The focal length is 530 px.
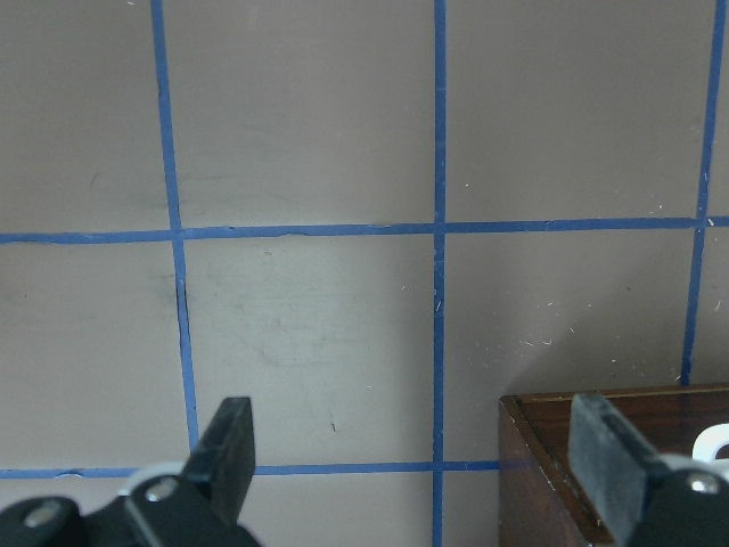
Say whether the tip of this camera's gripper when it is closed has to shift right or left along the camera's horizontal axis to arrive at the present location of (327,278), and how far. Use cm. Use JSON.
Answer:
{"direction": "left", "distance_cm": 5.4}

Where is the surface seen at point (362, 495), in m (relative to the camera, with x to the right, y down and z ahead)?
(-0.011, 0.222, 0.530)

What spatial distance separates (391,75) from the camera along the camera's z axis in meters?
0.460

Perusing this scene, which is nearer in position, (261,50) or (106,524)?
(106,524)

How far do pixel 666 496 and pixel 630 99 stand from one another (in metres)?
0.454

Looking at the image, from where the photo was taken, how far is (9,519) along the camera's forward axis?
0.300 feet

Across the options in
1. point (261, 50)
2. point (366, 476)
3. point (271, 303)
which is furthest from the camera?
point (366, 476)

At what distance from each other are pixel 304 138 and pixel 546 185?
0.720ft

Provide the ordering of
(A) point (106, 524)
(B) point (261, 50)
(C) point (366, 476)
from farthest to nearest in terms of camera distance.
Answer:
1. (C) point (366, 476)
2. (B) point (261, 50)
3. (A) point (106, 524)

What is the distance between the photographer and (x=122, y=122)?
18.31 inches

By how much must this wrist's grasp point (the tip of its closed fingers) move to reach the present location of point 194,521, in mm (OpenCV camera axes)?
(-40, 1, -74)

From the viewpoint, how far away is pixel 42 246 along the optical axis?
19.03 inches

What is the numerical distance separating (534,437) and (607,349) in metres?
0.132

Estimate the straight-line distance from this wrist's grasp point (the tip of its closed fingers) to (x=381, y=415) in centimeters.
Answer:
37.0

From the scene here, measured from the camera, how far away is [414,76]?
461 millimetres

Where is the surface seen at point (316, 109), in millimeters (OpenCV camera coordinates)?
(-50, -142, 465)

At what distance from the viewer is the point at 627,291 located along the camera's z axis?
49.6cm

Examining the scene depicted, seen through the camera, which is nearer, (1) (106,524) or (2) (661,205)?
(1) (106,524)

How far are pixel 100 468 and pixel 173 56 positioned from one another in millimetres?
397

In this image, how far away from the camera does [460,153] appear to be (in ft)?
1.551

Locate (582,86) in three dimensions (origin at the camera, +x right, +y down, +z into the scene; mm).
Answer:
(182, -163, 464)

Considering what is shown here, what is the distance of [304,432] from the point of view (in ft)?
1.700

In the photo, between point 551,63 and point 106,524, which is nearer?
point 106,524

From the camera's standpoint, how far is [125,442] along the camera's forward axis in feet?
1.701

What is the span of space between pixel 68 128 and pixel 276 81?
18.7 centimetres

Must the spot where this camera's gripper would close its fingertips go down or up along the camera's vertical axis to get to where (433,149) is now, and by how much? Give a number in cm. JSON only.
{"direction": "up", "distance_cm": 14.7}
